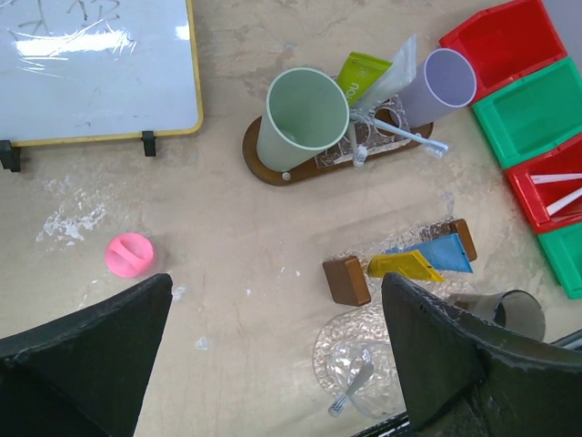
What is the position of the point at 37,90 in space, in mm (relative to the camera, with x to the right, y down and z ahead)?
(-276, -140, 374)

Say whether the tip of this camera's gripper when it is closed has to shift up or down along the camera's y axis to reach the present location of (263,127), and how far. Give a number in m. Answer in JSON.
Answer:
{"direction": "up", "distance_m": 0.125}

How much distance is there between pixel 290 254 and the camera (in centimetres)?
48.6

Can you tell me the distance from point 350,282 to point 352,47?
0.38 meters

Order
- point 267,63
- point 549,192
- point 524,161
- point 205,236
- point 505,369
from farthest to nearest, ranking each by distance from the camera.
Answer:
point 549,192 > point 524,161 > point 267,63 > point 205,236 > point 505,369

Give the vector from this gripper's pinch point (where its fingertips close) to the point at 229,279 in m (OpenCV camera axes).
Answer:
(-0.077, 0.049, 0.310)

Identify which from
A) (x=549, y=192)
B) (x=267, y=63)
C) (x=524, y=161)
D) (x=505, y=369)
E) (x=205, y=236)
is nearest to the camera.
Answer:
(x=505, y=369)

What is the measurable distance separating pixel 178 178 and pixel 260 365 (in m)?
0.26

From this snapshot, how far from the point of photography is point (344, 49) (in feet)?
1.83

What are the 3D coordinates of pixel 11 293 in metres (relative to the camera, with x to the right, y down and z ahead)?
(-0.317, 0.080, 0.390)

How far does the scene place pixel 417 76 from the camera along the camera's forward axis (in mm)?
442

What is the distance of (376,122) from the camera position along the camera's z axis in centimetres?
43.9

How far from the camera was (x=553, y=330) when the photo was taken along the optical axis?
1.951 feet

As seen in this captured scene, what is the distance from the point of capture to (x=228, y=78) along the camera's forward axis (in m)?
0.50

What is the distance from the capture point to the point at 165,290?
139mm

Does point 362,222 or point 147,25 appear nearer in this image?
point 147,25

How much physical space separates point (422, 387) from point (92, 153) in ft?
1.50

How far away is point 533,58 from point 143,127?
66.1cm

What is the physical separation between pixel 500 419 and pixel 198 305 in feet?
1.37

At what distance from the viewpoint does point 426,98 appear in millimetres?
441

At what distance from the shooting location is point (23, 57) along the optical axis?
1.177 ft

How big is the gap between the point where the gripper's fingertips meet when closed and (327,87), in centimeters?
28.2

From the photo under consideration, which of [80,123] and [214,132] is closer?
[80,123]

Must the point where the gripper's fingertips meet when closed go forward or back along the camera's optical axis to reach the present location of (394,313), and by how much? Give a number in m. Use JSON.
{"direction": "back", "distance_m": 0.019}

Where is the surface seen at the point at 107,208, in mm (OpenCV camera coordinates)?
(-229, -15, 429)

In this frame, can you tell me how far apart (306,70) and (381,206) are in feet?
0.82

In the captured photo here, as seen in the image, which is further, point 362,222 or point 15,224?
point 362,222
